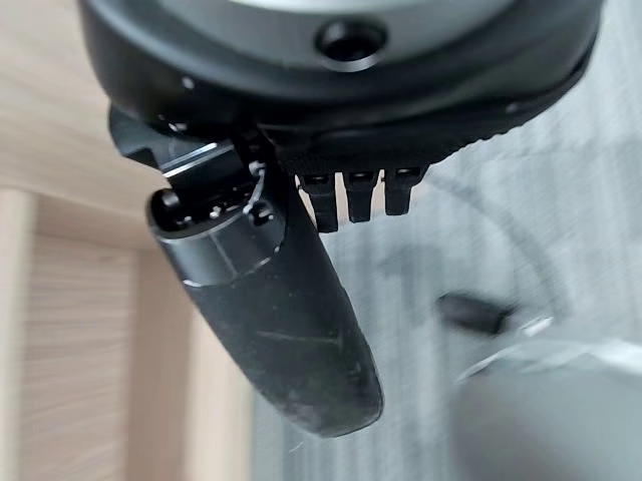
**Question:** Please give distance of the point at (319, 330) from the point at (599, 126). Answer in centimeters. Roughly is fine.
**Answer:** 75 centimeters

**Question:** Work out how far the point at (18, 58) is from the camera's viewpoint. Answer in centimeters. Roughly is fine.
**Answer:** 18 centimeters

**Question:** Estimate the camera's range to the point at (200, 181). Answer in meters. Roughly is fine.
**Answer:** 0.06 meters

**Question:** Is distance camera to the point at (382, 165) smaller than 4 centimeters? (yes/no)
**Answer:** no

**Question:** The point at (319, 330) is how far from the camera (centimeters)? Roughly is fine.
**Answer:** 8 centimeters

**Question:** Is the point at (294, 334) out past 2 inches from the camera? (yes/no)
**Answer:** yes

